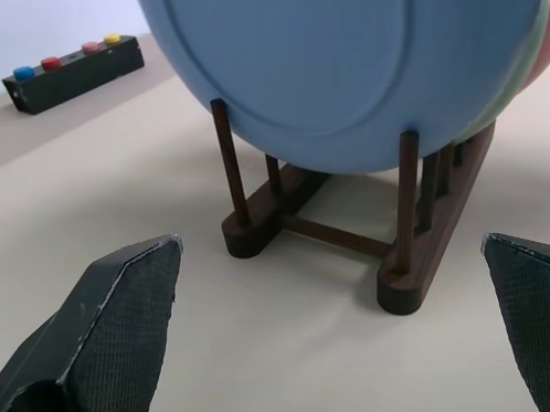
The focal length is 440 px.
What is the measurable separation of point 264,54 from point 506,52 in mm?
100

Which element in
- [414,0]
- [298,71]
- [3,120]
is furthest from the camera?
[3,120]

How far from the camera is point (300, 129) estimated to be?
8.62 inches

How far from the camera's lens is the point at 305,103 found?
205 mm

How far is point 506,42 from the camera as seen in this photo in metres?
0.153

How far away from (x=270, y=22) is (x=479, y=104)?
93 mm

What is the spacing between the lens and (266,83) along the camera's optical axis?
210mm

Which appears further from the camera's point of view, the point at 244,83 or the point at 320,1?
the point at 244,83

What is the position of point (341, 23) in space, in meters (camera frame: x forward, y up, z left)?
(0.168, 0.071, -0.026)

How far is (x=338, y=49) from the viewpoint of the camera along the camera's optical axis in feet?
0.577

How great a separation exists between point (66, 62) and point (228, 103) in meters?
0.414

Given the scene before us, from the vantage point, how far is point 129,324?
0.243 ft

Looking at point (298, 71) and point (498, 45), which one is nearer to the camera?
point (498, 45)

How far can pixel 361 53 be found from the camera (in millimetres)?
171

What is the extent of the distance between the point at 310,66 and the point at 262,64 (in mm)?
26

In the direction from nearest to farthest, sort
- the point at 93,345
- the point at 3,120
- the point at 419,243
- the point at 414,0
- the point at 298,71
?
the point at 93,345 < the point at 414,0 < the point at 298,71 < the point at 419,243 < the point at 3,120

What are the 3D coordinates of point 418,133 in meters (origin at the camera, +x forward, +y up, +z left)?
(0.186, 0.032, -0.062)

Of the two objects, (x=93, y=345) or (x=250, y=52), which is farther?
(x=250, y=52)

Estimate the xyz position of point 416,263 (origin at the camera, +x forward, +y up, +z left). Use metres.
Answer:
(0.230, -0.031, -0.076)

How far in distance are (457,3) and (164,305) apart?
134mm

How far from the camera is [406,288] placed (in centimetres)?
21.8

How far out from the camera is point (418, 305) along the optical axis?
221 mm

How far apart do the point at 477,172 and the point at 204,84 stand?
20.9 centimetres
